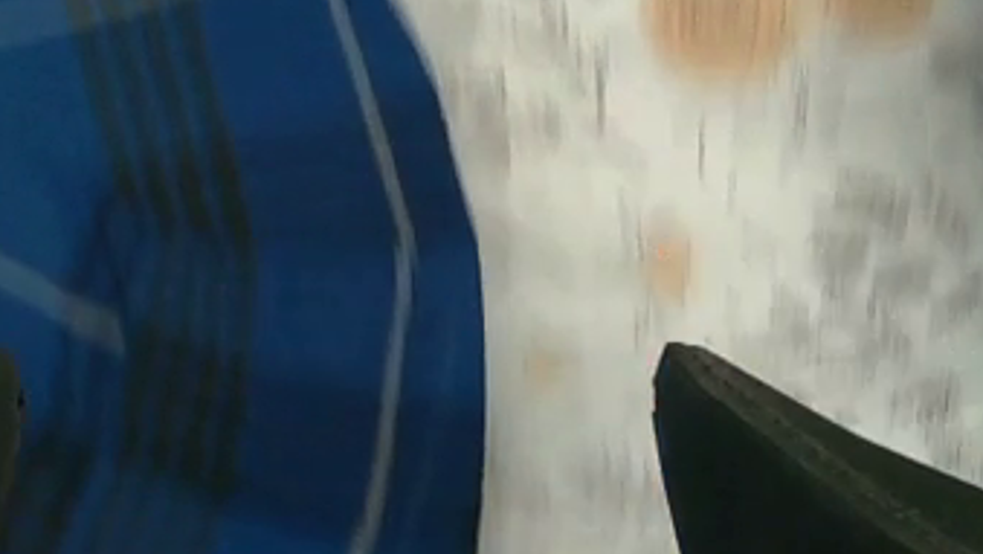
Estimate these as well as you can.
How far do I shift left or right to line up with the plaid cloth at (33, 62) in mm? Left: 81 mm
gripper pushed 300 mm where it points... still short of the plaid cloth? No
